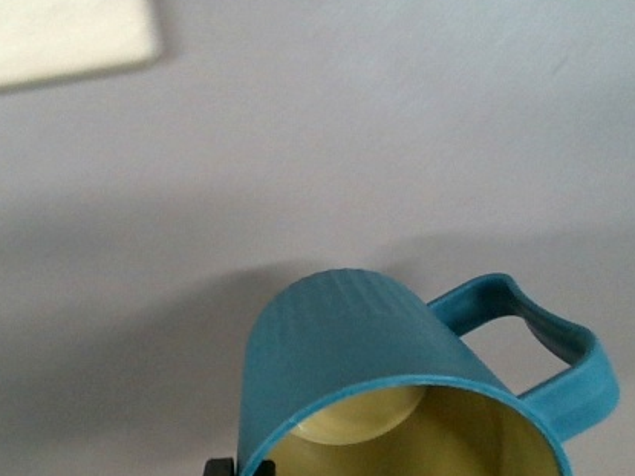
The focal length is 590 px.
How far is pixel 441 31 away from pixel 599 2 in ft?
0.231

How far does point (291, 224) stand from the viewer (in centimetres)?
28.9

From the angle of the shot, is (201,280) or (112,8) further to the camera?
(201,280)

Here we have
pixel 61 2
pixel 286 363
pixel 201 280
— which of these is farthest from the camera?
pixel 201 280

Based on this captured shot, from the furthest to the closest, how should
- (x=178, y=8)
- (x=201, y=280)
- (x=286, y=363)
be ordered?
(x=201, y=280) > (x=178, y=8) > (x=286, y=363)

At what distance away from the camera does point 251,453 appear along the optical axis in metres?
0.133

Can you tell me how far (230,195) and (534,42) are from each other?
0.156 meters

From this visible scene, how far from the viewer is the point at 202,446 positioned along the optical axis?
0.308 m

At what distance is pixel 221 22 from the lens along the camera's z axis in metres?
0.270

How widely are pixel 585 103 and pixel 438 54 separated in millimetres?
73

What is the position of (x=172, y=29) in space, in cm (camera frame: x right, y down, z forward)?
(-6.6, -9.4, 26.8)

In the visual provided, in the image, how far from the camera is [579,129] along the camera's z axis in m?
0.288

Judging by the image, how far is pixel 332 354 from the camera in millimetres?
143

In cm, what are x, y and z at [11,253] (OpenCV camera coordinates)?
(-15.2, 0.8, 28.4)

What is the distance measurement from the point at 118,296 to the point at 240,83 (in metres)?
0.120

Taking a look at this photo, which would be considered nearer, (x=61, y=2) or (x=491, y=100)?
(x=61, y=2)

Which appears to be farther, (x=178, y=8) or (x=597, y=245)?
(x=597, y=245)

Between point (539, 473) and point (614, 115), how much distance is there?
195mm

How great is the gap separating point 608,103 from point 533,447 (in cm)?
19.2

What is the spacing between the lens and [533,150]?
289 millimetres

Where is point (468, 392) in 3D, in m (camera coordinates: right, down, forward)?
(0.050, 0.051, 0.197)

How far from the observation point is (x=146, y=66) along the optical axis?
0.261 m

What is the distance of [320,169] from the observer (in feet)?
0.936
